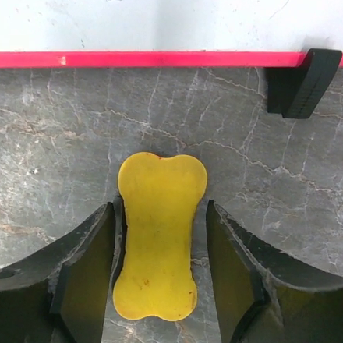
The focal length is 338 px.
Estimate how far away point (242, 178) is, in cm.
16.3
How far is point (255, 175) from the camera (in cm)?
16.3
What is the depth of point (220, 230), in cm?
11.5
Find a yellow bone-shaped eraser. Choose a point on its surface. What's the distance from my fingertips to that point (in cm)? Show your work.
Where the fingertips would meet: at (160, 211), depth ≈ 15.0 cm
Yellow bone-shaped eraser: at (157, 234), depth ≈ 14.2 cm
Ahead = object depth - fingertip depth = 14.2 - 15.0 = -0.8 cm
Right of the fingertips ≈ -0.1 cm
Down from the fingertips ≈ 0.9 cm
Distance = sqrt(ahead^2 + right^2 + down^2) = sqrt((-0.8)^2 + (-0.1)^2 + 0.9^2) = 1.2 cm
